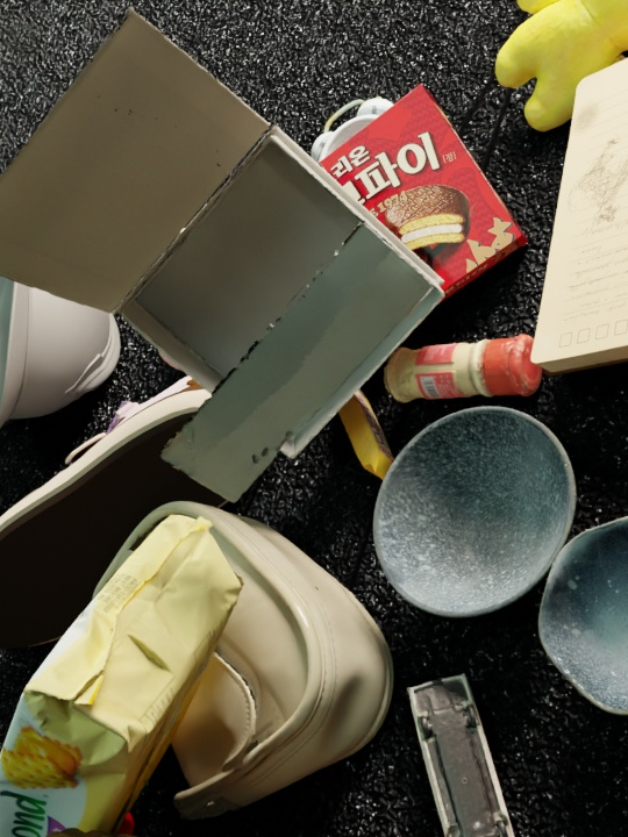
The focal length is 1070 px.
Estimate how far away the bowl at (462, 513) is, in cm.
67.7
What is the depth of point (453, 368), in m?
0.722
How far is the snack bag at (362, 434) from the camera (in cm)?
78.2
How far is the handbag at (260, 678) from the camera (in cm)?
72.6
